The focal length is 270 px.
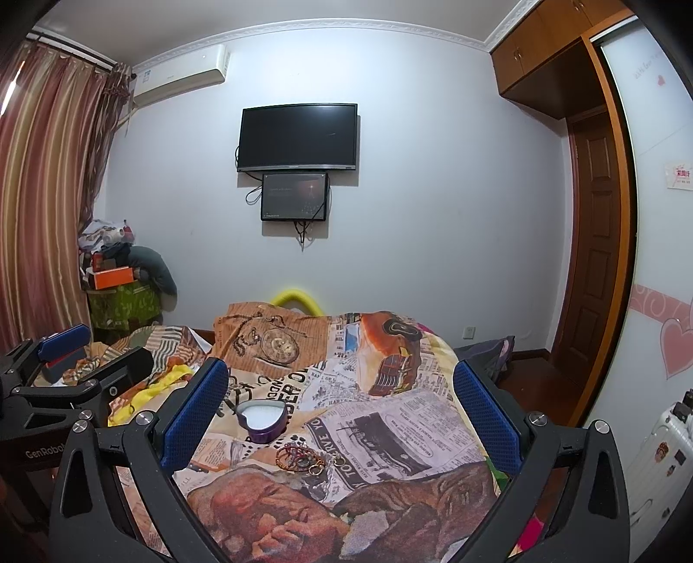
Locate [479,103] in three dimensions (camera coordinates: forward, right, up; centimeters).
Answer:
(134.9, 99.2, 128.4)

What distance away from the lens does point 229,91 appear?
137.4cm

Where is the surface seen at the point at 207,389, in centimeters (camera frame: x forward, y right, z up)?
(8.8, -5.0, -3.9)

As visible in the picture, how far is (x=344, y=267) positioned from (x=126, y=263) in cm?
141.0

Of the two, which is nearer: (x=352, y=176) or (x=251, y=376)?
(x=251, y=376)

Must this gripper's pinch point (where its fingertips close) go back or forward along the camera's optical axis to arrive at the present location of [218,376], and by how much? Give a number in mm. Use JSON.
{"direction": "back", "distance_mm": 31}

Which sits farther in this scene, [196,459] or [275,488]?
[196,459]

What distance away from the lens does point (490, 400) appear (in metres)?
0.080

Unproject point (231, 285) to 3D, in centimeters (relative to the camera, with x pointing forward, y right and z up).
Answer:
(167.2, -70.8, 0.8)

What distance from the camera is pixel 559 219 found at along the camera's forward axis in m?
1.503

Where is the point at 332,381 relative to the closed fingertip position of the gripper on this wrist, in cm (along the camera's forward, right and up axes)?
(49.2, -1.5, -19.5)

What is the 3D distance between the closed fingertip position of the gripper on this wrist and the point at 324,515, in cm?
22.3

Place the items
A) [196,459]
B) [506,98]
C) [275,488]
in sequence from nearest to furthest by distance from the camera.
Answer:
[275,488], [196,459], [506,98]

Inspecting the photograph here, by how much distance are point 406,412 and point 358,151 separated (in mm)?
1462

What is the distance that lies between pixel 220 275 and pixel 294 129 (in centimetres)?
104.4

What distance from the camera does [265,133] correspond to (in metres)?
1.382

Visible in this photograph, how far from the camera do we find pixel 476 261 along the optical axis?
1.605 m

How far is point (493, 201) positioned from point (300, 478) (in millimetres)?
1834

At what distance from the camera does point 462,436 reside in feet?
1.245

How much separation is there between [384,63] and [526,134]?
115.4 centimetres

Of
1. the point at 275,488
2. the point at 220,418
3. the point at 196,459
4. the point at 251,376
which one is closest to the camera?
the point at 275,488

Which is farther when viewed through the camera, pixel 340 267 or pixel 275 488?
pixel 340 267

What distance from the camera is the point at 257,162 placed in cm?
142.4

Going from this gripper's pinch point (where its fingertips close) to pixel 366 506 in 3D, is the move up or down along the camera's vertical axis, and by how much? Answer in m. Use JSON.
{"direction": "down", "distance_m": 0.221}

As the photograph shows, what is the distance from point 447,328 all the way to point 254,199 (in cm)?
152.5

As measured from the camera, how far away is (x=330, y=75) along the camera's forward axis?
1351 millimetres

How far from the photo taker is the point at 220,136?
57.24 inches
